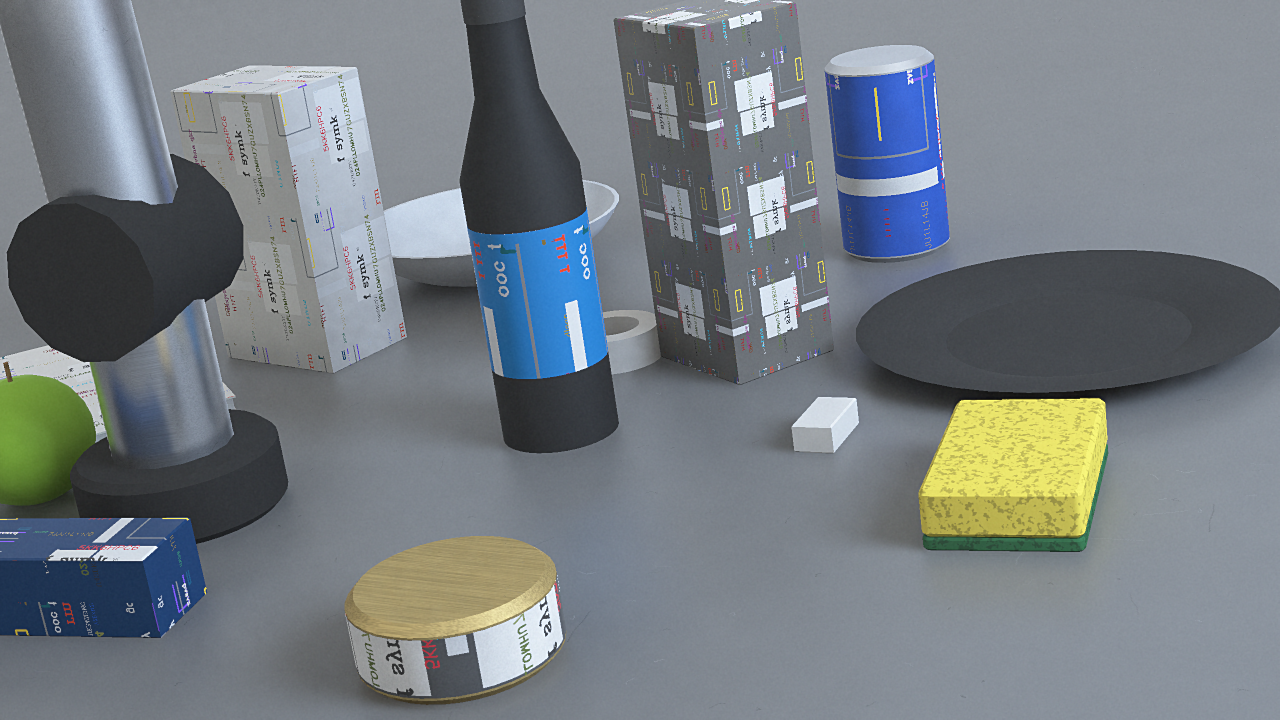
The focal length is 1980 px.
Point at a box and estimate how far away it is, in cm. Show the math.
Position in the image: (297, 214)
Edges: (260, 66), (327, 372)
Span in the image = √((327 - 260)² + (372 - 66)²) = 313 px
True span ≈ 18.5 cm
Depth = focal length · true span / span in the image = 1980 · 18.5 / 313 = 117.0 cm
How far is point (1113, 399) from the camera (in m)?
0.96
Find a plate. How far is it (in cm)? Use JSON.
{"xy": [1070, 321], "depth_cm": 105.9}
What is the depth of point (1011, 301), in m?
1.10
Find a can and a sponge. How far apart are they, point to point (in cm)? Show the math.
Can: at (888, 153), depth ≈ 118.5 cm
Sponge: at (1015, 476), depth ≈ 82.3 cm
Offset in the image plane ≈ 17.2 cm
Depth offset = 118.5 - 82.3 = 36.2 cm
Total distance = √(offset in the image plane² + depth offset²) = √(17.2² + 36.2²) = 40.1 cm
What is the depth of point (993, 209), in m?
1.29
